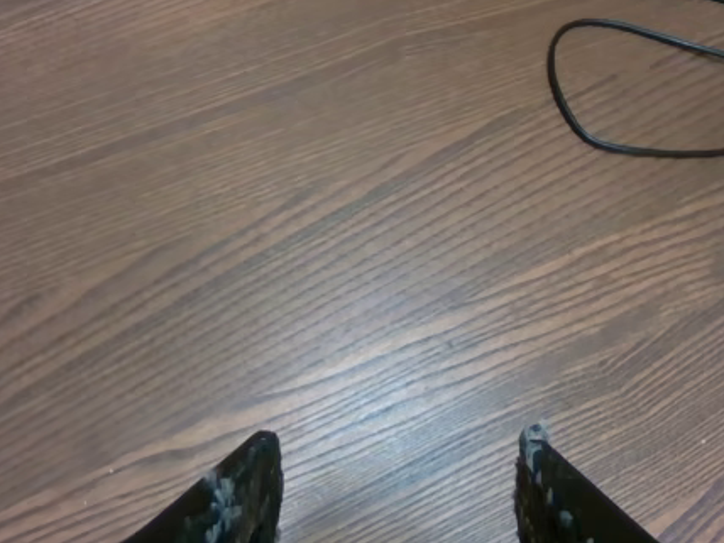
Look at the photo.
Question: Please tell me whether the spot at pixel x=98, y=450 or the spot at pixel x=455, y=239 is farther from the camera.
Answer: the spot at pixel x=455, y=239

Question: If I'm looking through this camera, how far away is the spot at pixel x=481, y=317?
Answer: around 34.9 centimeters

Question: Estimate how far from the lens the spot at pixel x=115, y=43 is.
Answer: around 44.3 centimeters

Question: Is the spot at pixel x=423, y=257 more in the foreground than the spot at pixel x=19, y=5? (yes/no)
Answer: yes

Question: Is the spot at pixel x=359, y=521 less than 70 centimeters from the camera? (yes/no)
Answer: yes

Question: The spot at pixel x=481, y=317 to the spot at pixel x=455, y=239, how far?
Answer: around 5.7 centimeters

